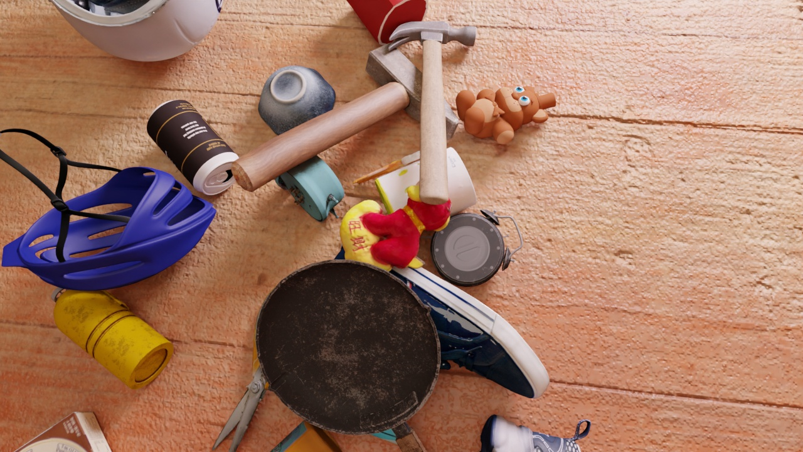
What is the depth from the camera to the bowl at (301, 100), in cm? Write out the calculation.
Opposite edges: (260, 116), (328, 83)
Actual span across the view ≈ 10.5 cm
Apparent span = √((328 - 260)² + (116 - 83)²) = 76 px
Focal length ≈ 580 px
Depth = focal length · actual span / apparent span = 580 · 10.5 / 76 = 80.1 cm
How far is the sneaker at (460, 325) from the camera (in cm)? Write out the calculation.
Opposite edges: (391, 272), (546, 369)
Actual span across the view ≈ 21.3 cm
Apparent span = √((546 - 391)² + (369 - 272)²) = 183 px
Depth = focal length · actual span / apparent span = 580 · 21.3 / 183 = 67.5 cm
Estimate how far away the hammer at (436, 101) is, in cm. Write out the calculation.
Opposite edges: (451, 26), (421, 200)
Actual span across the view ≈ 21.8 cm
Apparent span = √((451 - 421)² + (200 - 26)²) = 177 px
Depth = focal length · actual span / apparent span = 580 · 21.8 / 177 = 71.4 cm
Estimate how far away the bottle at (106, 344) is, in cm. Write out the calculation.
Opposite edges: (57, 289), (160, 373)
Actual span across the view ≈ 16.7 cm
Apparent span = √((160 - 57)² + (373 - 289)²) = 133 px
Depth = focal length · actual span / apparent span = 580 · 16.7 / 133 = 72.8 cm
